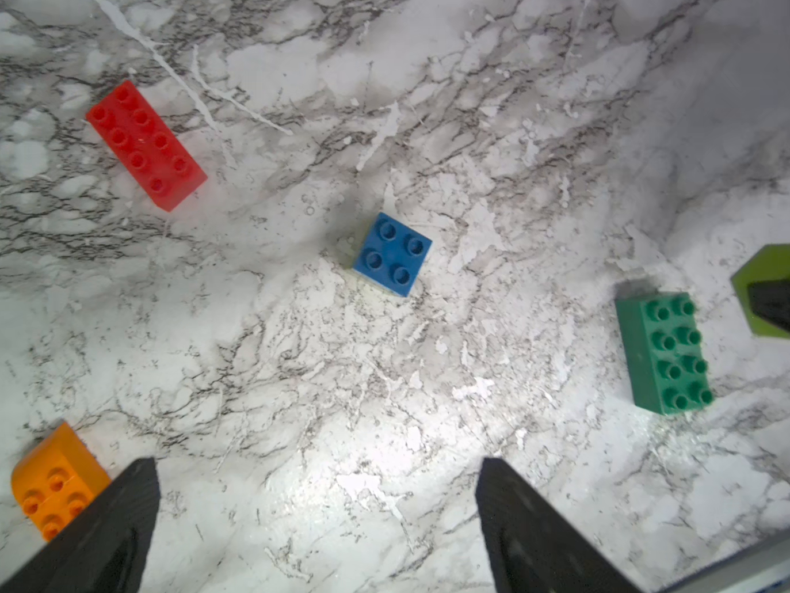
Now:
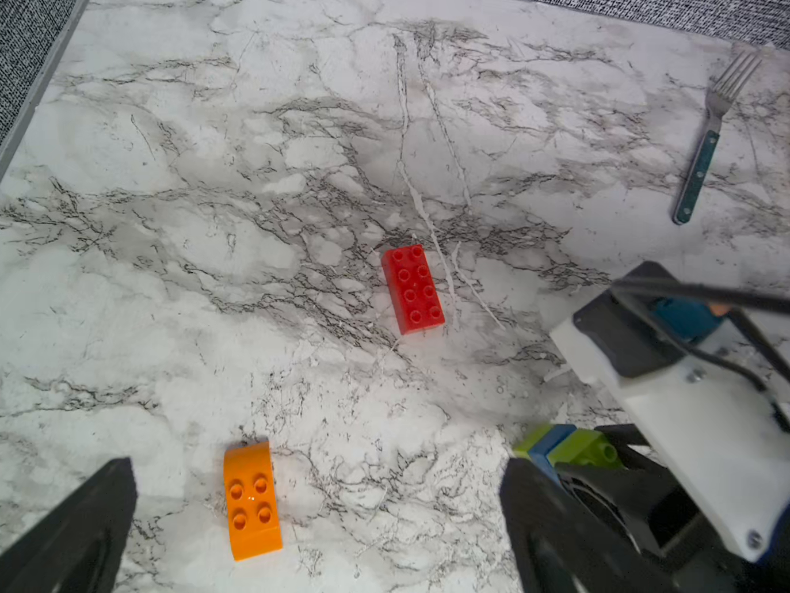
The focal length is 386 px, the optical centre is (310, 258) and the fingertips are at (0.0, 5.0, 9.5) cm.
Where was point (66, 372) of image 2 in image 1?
out of view
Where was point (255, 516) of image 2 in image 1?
[67, 513]
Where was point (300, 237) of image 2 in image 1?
out of view
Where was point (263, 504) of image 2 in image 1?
[72, 496]
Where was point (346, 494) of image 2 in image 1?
[179, 421]
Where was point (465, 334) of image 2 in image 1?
[246, 167]
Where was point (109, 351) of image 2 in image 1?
out of view
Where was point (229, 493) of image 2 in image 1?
[27, 509]
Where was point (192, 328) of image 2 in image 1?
out of view
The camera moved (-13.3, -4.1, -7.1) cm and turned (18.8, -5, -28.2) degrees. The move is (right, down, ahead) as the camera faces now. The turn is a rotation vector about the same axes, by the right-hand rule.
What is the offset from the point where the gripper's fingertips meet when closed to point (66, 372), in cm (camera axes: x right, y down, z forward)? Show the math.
Match in image 1: out of view, so can't triangulate
Estimated depth: about 28.1 cm
Right of the camera: about -17.9 cm
Down from the camera: about 7.8 cm
Offset = (right, down, depth) - fingertips = (-17.9, 7.8, 28.1) - (0.0, 5.0, 9.5) = (-17.9, 2.8, 18.6) cm
Is that point where the fingertips would close? no
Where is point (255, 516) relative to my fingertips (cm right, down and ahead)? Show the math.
Match in image 1: (67, 513)
Lens distortion: small
Corrected for the turn = (67, 513) rotated by (-18.8, 5, 28.2) degrees = (-80, 527)
Disparity in x = -80 - 255 = -335 px
Pixels from centre = -80 - 310 = -390 px
Depth = (focal length * move right - pixels from centre * move ahead) / disparity = (386 * (-13.3) - (-390) * (-7.1)) / (-335) = (-5133.8 - 2769) / (-335) = -7902.8 / (-335) = 23.6 cm
Right of the camera: about -3.4 cm
Down from the camera: about 14.8 cm
Offset = (right, down, depth) - fingertips = (-3.4, 14.8, 23.6) - (0.0, 5.0, 9.5) = (-3.4, 9.8, 14.1) cm
Is that point where the fingertips would close? no
